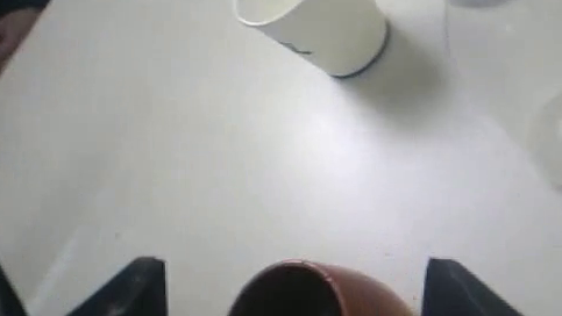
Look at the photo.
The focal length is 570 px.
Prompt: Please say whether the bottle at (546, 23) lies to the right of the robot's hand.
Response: yes

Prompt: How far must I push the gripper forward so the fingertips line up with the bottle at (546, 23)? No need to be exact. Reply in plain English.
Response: Projected onto the approach axis, the distance from the fingertips to the bottle at (546, 23) comes to 0.07 meters.

